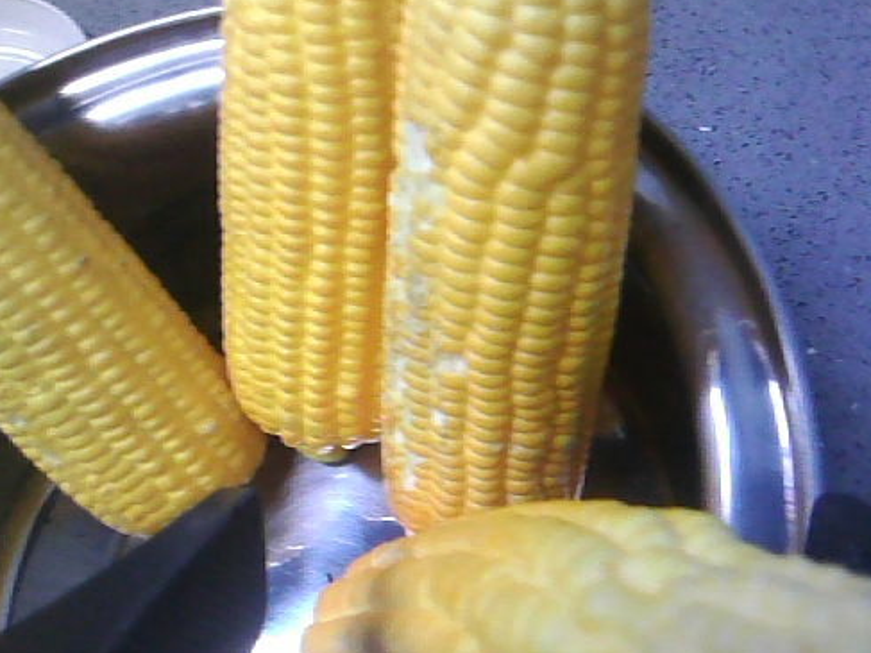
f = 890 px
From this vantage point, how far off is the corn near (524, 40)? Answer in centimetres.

13.9 cm

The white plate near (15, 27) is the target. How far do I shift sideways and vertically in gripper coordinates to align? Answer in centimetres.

Left 24.8 cm / up 5.5 cm

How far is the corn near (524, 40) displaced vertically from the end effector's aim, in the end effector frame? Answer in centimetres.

Up 6.4 cm

